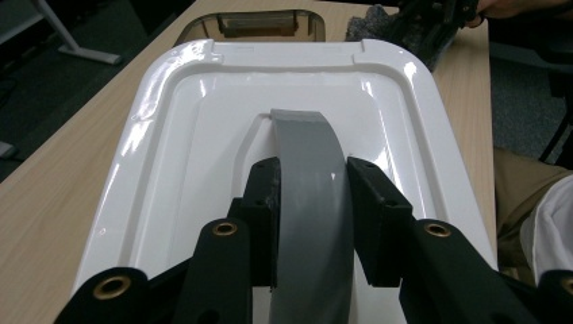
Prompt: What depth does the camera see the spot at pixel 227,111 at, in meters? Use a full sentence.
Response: From where the picture was taken, the spot at pixel 227,111 is about 0.163 meters away.

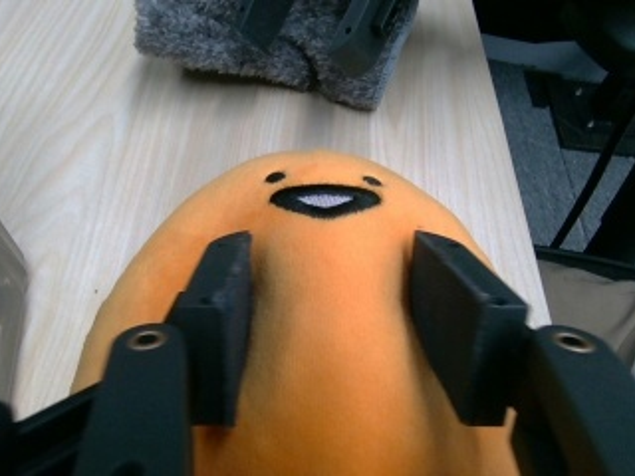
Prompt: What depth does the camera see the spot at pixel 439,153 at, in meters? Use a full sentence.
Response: From where the picture was taken, the spot at pixel 439,153 is about 0.251 meters away.

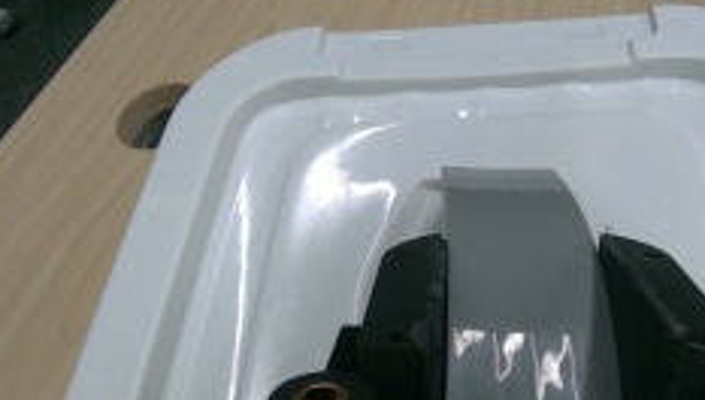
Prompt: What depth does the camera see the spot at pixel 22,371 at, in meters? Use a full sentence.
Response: From where the picture was taken, the spot at pixel 22,371 is about 0.311 meters away.

